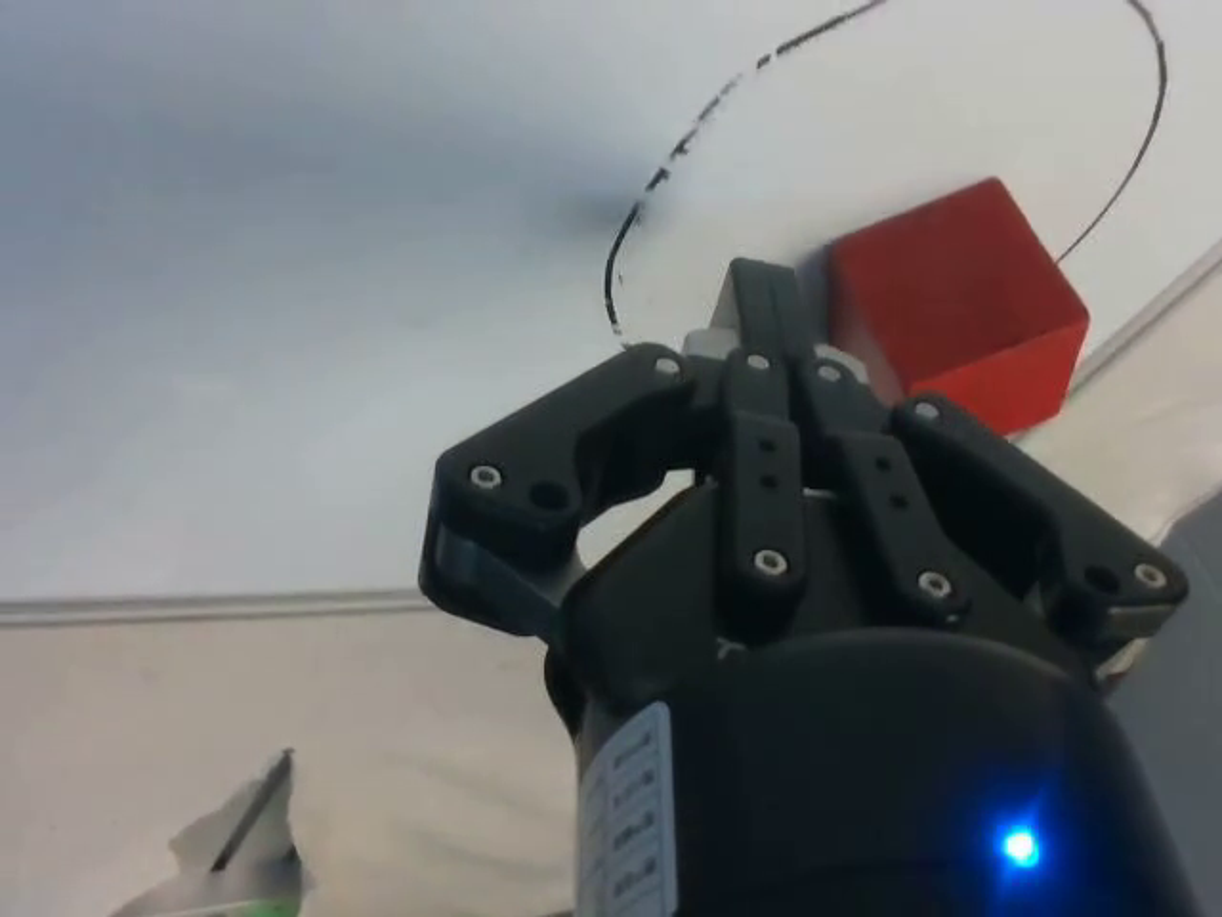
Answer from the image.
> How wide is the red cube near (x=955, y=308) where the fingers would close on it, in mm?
around 49 mm
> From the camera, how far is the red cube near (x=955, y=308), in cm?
around 29.0 cm
